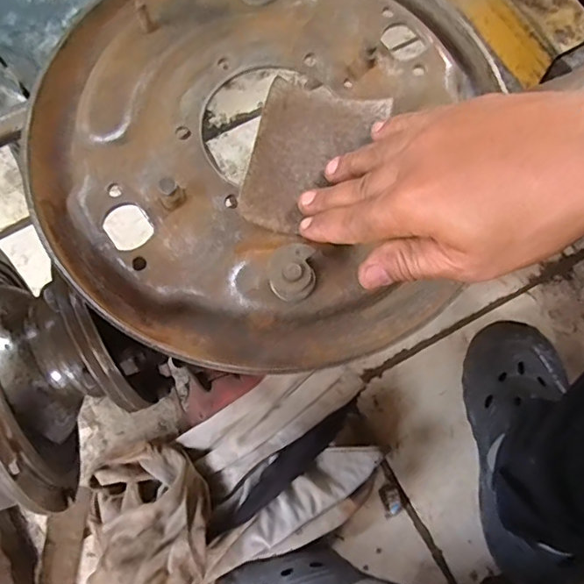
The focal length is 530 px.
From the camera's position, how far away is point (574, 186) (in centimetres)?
20.1

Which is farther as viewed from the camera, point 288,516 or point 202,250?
point 288,516

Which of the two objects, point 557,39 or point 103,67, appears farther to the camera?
point 557,39

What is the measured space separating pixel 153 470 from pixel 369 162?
0.421m

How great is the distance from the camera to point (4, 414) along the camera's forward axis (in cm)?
30.1

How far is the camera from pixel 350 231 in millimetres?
276

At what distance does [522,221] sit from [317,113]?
169 mm

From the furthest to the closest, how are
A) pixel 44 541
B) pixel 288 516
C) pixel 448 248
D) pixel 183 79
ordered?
pixel 44 541, pixel 288 516, pixel 183 79, pixel 448 248

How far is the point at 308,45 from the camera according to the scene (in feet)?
1.148

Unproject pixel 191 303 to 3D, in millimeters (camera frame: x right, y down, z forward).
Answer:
(-58, 7, 307)

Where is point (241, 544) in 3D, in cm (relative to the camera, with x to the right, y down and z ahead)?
(-5.0, 25.2, 52.8)

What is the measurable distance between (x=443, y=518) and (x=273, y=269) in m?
0.450

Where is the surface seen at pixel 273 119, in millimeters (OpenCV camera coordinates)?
(-12, -107, 330)

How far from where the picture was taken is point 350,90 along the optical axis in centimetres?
34.4

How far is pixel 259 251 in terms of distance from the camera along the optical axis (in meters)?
0.312

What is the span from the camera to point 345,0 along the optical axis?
1.200ft

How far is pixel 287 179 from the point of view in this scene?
324mm

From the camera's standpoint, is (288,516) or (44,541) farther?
(44,541)

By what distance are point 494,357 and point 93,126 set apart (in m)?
0.482

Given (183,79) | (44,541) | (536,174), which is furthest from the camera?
(44,541)

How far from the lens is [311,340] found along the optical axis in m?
0.312

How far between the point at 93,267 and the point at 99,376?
66 millimetres

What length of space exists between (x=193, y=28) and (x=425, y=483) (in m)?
0.525
